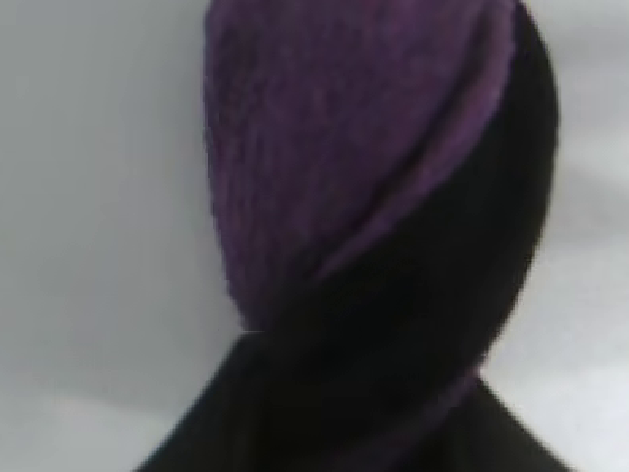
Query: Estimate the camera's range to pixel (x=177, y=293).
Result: Its depth is about 5.7 inches.
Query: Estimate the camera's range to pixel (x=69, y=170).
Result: Its depth is about 5.5 inches.
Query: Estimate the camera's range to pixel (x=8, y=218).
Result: Its depth is about 5.7 inches.
